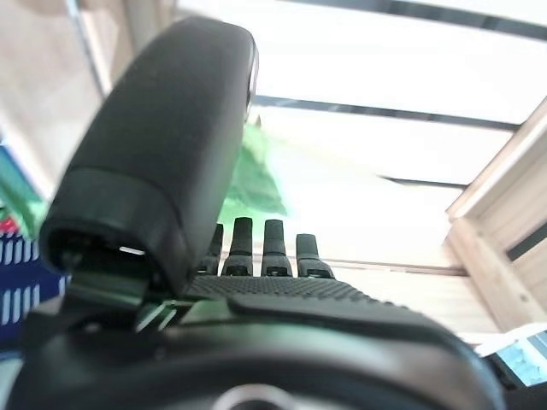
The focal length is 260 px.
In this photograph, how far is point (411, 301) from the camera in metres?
0.263

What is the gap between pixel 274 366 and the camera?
1.76 inches

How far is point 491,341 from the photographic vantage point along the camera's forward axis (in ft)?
0.781

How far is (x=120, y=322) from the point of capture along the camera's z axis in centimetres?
5.3

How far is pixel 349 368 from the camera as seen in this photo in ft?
0.149

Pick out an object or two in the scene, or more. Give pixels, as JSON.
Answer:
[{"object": "vegetable", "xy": [257, 179]}]

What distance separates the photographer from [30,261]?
1.695 ft

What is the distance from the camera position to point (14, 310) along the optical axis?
1.504 feet

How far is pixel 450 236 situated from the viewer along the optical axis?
29.3 centimetres

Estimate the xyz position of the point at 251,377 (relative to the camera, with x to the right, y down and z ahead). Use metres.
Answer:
(0.000, 0.029, 0.044)
